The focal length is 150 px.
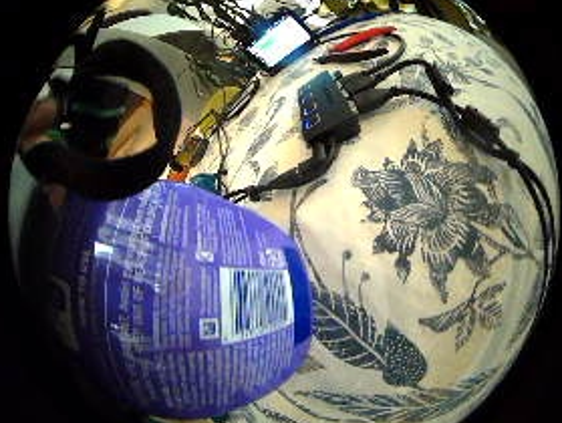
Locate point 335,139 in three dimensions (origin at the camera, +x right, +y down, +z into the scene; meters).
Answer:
(0.039, -0.052, 0.099)

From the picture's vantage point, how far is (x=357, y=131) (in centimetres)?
9.1

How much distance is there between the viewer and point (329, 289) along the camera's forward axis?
7.5cm

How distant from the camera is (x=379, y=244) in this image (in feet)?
0.216

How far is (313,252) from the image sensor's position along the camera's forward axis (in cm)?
8.9

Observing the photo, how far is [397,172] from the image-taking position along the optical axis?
0.069m

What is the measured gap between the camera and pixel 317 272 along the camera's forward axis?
3.27 inches

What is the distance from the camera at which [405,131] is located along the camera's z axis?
0.069 metres

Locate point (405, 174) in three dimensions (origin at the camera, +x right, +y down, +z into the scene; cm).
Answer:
(6.7, -2.0, 6.5)

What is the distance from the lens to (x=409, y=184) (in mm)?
63

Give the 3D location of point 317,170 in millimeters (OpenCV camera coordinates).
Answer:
(24, -28, 99)

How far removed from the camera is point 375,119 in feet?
0.281
